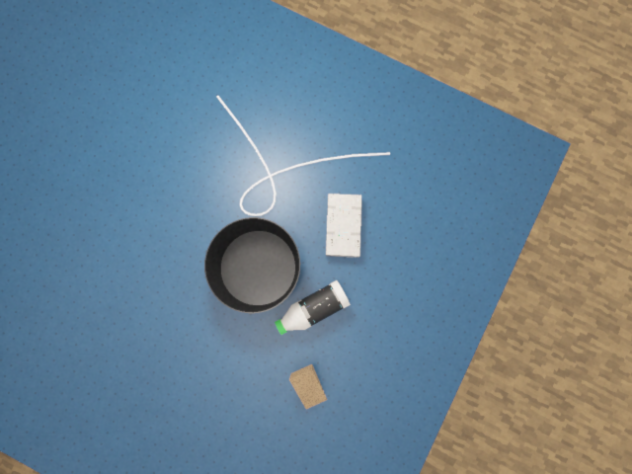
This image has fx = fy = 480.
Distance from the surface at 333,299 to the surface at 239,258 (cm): 22.5 cm
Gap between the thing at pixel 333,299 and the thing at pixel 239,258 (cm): 2.2 cm
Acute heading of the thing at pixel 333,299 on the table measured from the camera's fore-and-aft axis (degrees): 61°
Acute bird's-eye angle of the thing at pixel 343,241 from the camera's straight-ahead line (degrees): 2°
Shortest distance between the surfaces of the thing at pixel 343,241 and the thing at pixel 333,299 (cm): 5.2 cm
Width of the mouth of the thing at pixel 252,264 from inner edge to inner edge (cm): 18.4 cm
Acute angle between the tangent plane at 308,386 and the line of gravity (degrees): 45°
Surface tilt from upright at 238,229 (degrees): 8°
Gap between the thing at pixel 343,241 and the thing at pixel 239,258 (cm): 6.1 cm
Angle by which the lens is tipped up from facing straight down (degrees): 7°
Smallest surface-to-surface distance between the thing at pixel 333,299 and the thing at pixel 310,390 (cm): 7.4 cm
